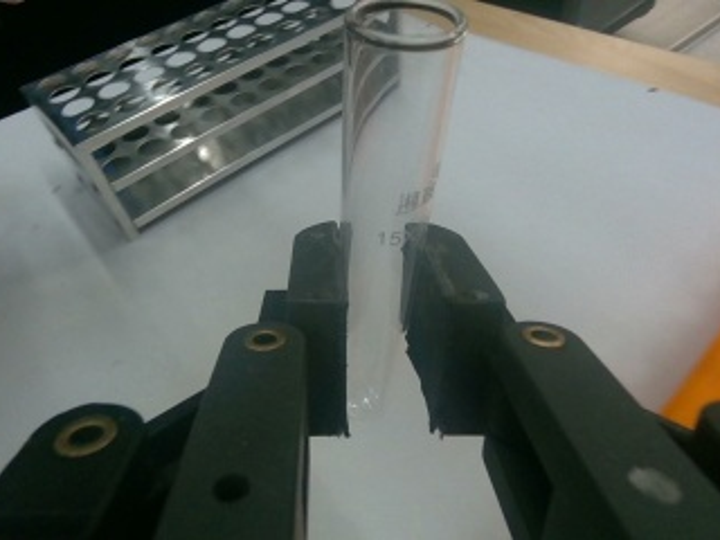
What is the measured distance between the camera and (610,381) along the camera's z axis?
0.07 metres

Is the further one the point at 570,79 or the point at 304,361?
the point at 570,79

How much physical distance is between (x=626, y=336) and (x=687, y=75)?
293mm

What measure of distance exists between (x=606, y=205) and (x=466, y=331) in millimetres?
246

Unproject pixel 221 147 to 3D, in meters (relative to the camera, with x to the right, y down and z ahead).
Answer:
(-0.092, -0.082, 0.322)

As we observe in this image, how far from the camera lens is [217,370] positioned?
0.07 metres

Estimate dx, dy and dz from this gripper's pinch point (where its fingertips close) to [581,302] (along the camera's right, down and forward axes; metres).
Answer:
(0.105, 0.010, 0.132)

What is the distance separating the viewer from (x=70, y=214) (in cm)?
33.0

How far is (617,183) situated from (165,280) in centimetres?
27.4

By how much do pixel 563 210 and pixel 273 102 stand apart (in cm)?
19.6

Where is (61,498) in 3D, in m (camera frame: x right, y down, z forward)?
(-0.030, 0.023, 0.048)

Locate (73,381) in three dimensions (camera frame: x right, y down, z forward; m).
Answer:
(-0.146, 0.057, 0.241)

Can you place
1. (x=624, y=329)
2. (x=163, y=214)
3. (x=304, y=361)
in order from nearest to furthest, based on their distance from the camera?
1. (x=304, y=361)
2. (x=624, y=329)
3. (x=163, y=214)

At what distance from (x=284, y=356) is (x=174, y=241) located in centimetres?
25.8

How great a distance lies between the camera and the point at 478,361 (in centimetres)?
8.1

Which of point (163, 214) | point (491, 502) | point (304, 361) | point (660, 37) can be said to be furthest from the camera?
point (660, 37)

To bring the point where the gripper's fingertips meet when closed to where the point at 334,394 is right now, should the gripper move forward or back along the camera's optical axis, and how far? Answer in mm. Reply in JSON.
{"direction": "back", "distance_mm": 33}

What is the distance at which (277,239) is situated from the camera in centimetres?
29.4

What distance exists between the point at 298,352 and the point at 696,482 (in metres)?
0.05

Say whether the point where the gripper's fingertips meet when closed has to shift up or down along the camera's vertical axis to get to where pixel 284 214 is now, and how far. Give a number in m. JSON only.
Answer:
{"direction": "up", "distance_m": 0.041}

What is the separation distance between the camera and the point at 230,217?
1.022ft

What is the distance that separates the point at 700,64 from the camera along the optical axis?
41.4 cm

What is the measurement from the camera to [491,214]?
29.1 cm

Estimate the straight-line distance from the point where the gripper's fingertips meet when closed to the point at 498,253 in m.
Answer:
0.17

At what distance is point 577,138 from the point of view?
0.33m

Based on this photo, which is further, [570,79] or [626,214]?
[570,79]

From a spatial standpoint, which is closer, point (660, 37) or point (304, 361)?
point (304, 361)
